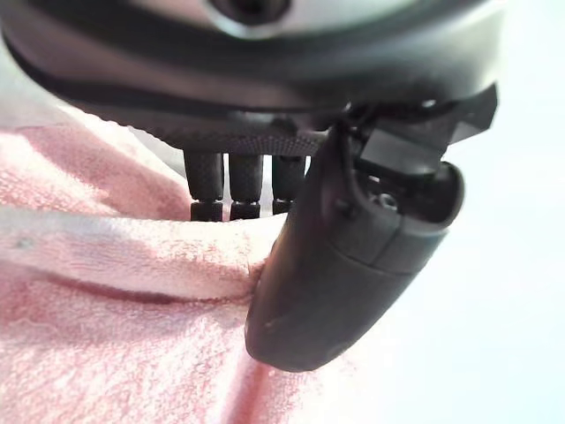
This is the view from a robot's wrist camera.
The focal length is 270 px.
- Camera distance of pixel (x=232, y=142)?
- about 8 cm
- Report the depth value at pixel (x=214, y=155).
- about 10 cm
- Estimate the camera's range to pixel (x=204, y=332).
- about 9 cm
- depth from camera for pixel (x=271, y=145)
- about 8 cm
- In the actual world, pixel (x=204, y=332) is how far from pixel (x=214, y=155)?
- about 6 cm
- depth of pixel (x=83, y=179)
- about 11 cm
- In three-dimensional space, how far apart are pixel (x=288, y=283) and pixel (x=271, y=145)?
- about 4 cm
